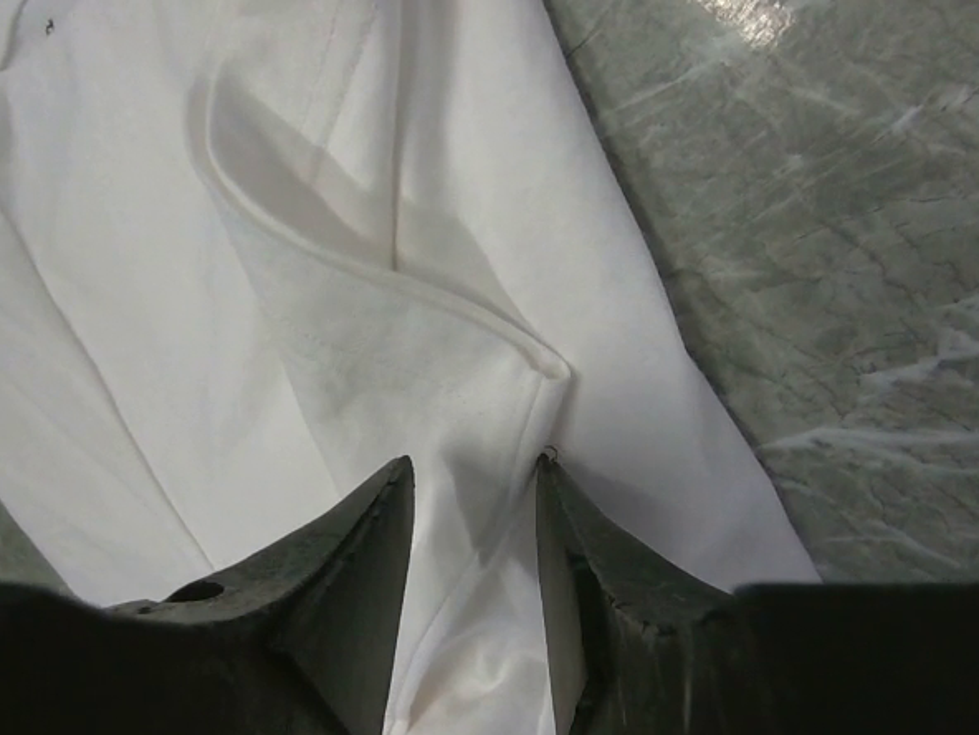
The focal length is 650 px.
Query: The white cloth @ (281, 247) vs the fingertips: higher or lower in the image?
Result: The white cloth @ (281, 247) is higher in the image.
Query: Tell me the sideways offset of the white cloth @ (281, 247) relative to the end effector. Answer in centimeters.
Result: Close to 4.4cm left.
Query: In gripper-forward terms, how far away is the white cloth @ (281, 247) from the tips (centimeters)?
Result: Roughly 4.0cm ahead of the tips.
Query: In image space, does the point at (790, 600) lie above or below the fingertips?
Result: The point at (790, 600) appears below the fingertips in the image.
